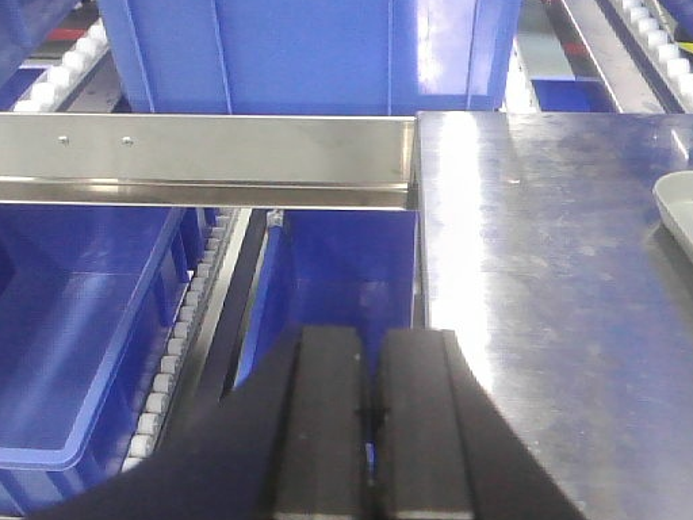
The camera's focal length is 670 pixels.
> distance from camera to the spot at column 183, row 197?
About 61.7 centimetres
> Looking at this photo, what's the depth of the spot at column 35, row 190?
About 61.6 centimetres
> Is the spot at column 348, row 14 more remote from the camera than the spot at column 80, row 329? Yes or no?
No
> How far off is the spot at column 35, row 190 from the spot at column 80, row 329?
About 52.7 centimetres
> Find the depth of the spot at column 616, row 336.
About 30.8 centimetres
